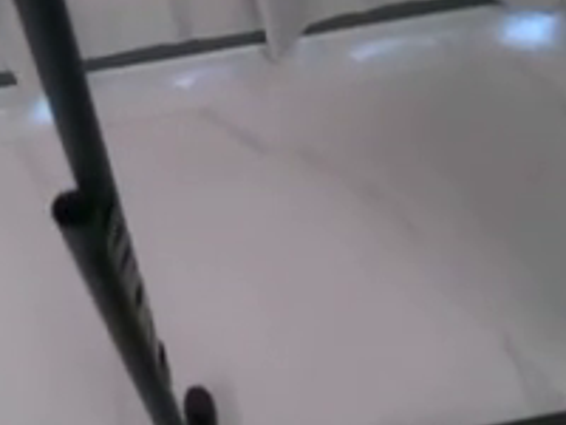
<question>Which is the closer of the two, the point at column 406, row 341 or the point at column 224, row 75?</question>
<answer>The point at column 406, row 341</answer>
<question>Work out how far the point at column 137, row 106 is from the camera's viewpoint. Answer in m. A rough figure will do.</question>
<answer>Approximately 1.5 meters</answer>
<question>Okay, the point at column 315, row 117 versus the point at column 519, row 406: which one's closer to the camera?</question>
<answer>The point at column 519, row 406</answer>
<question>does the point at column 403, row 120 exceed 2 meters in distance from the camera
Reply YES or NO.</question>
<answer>NO</answer>
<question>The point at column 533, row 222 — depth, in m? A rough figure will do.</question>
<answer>Approximately 1.4 meters</answer>
